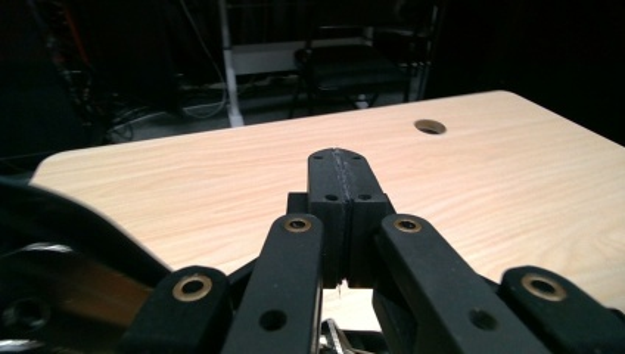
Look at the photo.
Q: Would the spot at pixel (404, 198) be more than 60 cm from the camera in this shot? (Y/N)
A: N.
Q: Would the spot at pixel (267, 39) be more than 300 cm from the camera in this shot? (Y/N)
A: N.
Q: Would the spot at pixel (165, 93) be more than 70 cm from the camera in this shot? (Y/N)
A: Y.
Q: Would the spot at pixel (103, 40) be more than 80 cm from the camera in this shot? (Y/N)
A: Y.
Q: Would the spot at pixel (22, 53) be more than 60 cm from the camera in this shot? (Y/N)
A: Y.
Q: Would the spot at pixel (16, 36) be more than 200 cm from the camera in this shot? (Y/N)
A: N.
